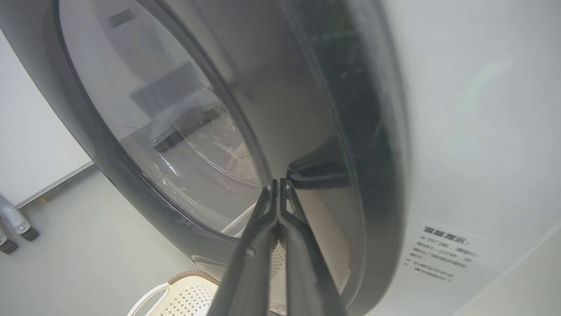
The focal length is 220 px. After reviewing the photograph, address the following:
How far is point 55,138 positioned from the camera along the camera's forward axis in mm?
963

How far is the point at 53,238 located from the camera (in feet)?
2.312

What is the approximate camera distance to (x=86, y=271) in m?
0.608

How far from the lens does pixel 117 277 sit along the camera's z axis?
0.587 meters

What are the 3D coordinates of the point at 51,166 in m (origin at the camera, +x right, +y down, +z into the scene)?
(-1.062, 0.047, 0.972)

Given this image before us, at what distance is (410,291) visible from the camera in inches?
5.09

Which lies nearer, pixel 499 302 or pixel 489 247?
pixel 489 247

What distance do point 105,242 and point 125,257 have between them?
0.115 m

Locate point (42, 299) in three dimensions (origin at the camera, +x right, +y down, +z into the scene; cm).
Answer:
(-64.2, 39.0, 54.5)

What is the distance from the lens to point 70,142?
1.022 meters

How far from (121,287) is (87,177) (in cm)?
65.0

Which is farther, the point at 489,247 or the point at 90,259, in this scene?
the point at 90,259

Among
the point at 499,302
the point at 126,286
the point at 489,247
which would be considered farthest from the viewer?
the point at 126,286

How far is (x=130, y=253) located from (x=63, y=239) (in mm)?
283

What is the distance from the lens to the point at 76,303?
53.7 cm

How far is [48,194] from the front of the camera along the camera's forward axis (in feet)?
2.900

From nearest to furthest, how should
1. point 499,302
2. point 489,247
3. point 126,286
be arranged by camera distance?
point 489,247 → point 499,302 → point 126,286

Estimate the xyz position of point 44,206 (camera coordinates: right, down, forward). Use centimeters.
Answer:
(-94.0, 20.1, 83.2)

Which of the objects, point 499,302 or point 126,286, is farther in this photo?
point 126,286

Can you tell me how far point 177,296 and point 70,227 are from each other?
60.5cm

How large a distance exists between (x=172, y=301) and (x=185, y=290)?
0.133ft

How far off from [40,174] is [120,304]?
2.786ft

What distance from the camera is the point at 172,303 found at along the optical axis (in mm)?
445
